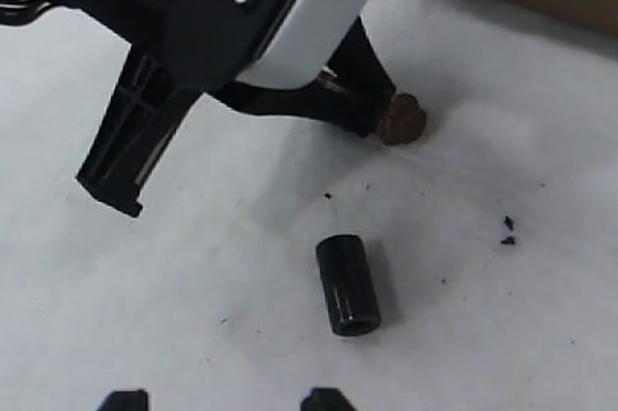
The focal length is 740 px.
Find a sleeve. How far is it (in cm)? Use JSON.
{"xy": [348, 287], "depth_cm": 26.2}
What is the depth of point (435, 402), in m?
0.245
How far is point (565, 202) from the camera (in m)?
0.247
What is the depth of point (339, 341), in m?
0.269
